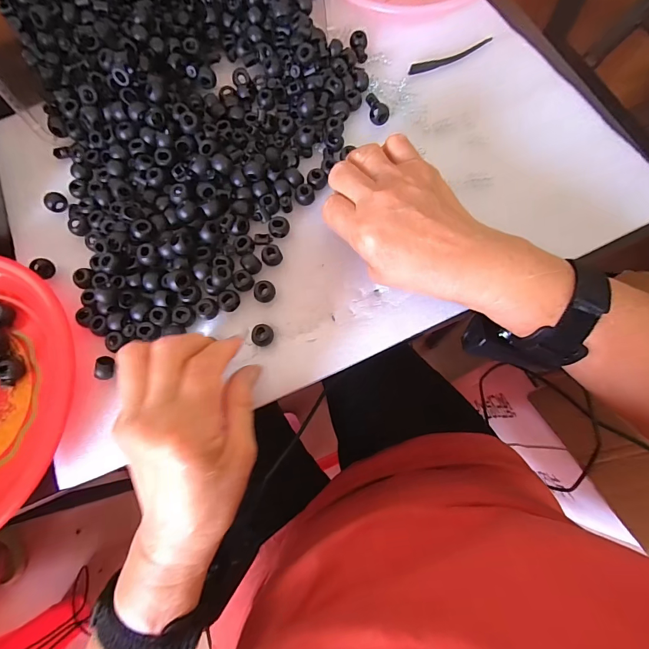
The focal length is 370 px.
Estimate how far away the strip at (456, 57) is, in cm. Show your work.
Opposite edges: (408, 70), (491, 41)
Actual size ≈ 8.5 cm
Size in the image = √((491 - 408)² + (70 - 41)²) = 88 px
Distance = focal length · actual size / size in the image = 370 · 8.5 / 88 = 35.7 cm
